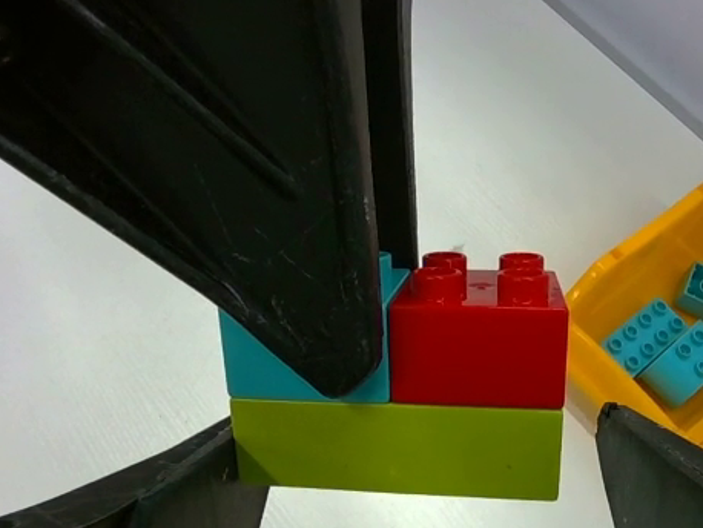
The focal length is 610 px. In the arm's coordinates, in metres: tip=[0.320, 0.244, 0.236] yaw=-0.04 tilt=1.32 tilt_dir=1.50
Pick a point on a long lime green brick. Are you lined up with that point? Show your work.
Long lime green brick: pixel (401, 447)
Where the gripper would land if it went straight down: (433, 416)
Gap right in the picture ≈ -0.010 m
Gap up in the picture ≈ -0.016 m
Picture right, in the arm's axes = (cos(yaw), sin(yaw)) = (cos(-0.04), sin(-0.04)) = (0.999, -0.040)
Picture up, in the arm's axes = (-sin(yaw), cos(yaw)) = (0.040, 0.999)
Move = gap right × picture right + gap up × picture up = -0.010 × (0.999, -0.040) + (-0.016) × (0.040, 0.999) = (-0.011, -0.016) m
New position = tip + move = (0.320, 0.244) + (-0.011, -0.016) = (0.309, 0.228) m
Length of the move = √((-0.011)² + (-0.016)²) = 0.019 m
Lined up (within 0.02 m)? 0.019 < 0.02, so yes
